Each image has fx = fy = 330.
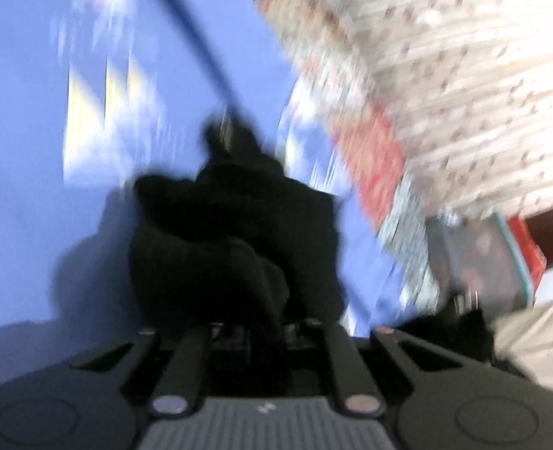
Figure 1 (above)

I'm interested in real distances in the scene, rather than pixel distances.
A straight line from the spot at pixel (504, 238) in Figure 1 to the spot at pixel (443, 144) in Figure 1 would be 501 mm long.
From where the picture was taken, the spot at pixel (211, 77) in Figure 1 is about 397 mm away.
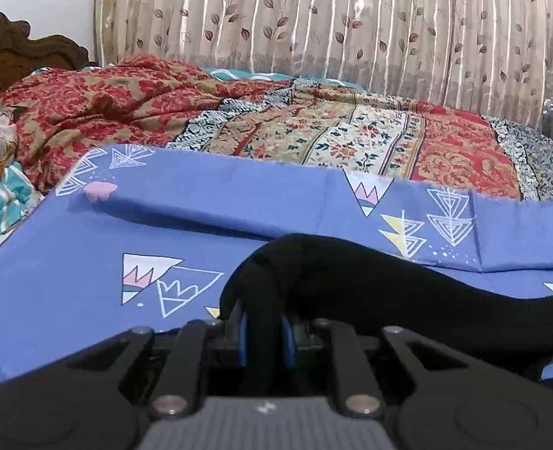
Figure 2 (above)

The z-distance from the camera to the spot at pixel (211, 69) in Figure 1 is 396 mm.
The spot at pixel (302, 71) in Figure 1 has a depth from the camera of 511 mm.
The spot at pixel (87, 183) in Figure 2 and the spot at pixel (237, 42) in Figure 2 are 869 mm apart.
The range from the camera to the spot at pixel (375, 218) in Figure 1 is 652 mm.
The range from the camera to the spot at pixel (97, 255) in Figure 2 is 394 mm.
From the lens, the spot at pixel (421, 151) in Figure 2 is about 549 mm away.
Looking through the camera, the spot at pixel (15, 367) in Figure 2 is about 209 mm away.
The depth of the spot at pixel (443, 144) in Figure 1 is 1270 mm.
